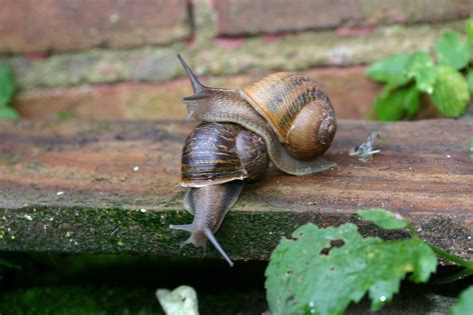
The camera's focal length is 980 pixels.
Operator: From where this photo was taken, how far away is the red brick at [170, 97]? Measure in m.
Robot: 0.494
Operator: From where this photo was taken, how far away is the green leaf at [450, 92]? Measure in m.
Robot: 0.441
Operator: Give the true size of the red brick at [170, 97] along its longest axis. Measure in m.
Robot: 0.209
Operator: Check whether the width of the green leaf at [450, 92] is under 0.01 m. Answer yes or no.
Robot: No
